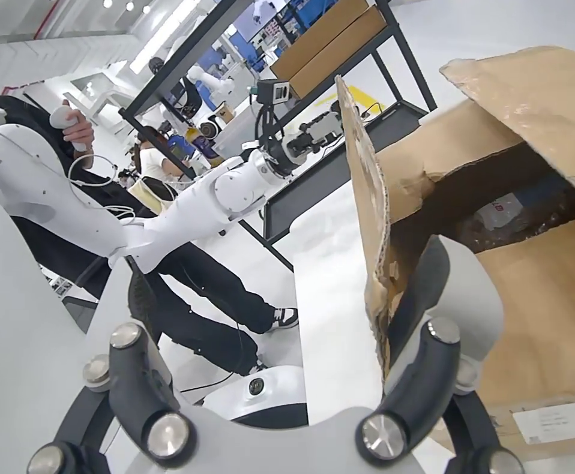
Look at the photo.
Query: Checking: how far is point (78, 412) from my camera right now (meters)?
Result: It's roughly 0.074 m from the lens.
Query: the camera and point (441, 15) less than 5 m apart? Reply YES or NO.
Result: YES.
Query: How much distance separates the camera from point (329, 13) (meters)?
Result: 0.748 m.
